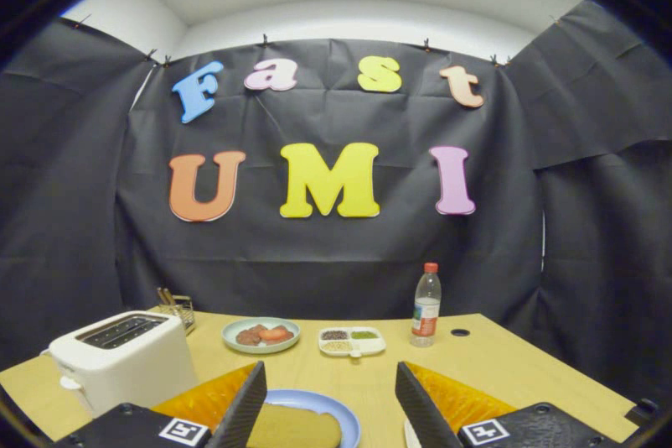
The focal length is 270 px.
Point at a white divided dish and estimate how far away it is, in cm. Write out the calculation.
Position in the image: (351, 341)
Edge pixels: (317, 342), (385, 342)
Size in pixels = 385 - 317 = 68 px
Real size ≈ 16.8 cm
Distance from the camera = focal length * real size / size in pixels = 270 * 16.8 / 68 = 66.7 cm
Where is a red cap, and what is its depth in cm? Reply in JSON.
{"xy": [431, 268], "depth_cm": 60.5}
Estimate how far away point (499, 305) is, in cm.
93.9
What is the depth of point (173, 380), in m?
0.286
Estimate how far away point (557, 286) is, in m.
0.788
